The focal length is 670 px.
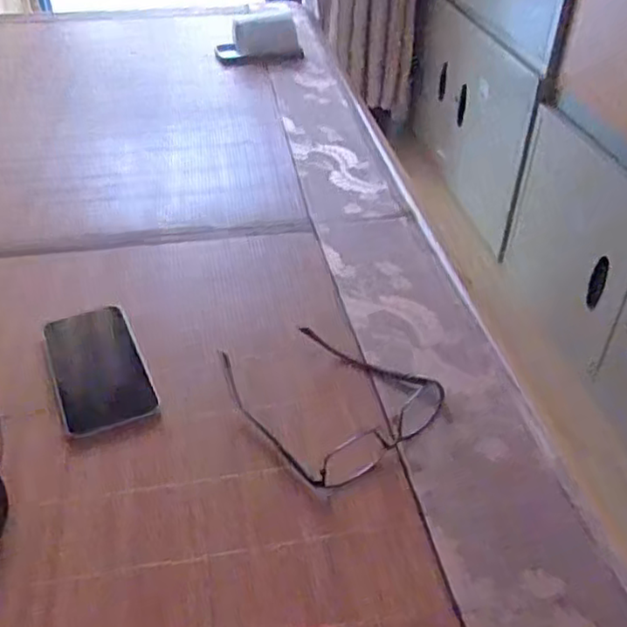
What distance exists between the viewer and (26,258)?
662mm

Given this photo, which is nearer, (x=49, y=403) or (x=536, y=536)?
(x=536, y=536)

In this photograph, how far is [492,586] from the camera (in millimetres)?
412

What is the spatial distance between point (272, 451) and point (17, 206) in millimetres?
493

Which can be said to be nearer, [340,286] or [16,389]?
[16,389]

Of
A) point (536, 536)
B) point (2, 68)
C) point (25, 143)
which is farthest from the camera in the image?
point (2, 68)

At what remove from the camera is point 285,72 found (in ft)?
3.78

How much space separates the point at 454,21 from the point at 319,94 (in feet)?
2.79

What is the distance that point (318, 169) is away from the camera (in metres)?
0.85

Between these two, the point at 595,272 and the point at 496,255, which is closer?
the point at 595,272

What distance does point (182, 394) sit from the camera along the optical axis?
1.747 ft

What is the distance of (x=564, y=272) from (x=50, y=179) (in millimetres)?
917

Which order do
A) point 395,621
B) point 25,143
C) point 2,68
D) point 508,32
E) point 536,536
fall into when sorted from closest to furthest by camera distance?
point 395,621 < point 536,536 < point 25,143 < point 2,68 < point 508,32

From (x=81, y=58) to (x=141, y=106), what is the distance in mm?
242

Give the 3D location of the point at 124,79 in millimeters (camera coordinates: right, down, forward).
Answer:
(-319, -395, 1126)

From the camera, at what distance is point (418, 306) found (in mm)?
630

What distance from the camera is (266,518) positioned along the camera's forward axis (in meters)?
0.44

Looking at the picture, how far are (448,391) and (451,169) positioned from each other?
130.5 centimetres

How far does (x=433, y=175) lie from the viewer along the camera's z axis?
189.7 cm

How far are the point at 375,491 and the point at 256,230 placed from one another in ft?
1.18

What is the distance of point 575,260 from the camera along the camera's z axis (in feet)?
4.04

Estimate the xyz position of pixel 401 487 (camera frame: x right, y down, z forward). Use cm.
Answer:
(6.1, 12.2, 46.6)

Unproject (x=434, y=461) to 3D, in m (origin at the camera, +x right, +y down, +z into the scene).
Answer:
(0.088, 0.108, 0.487)
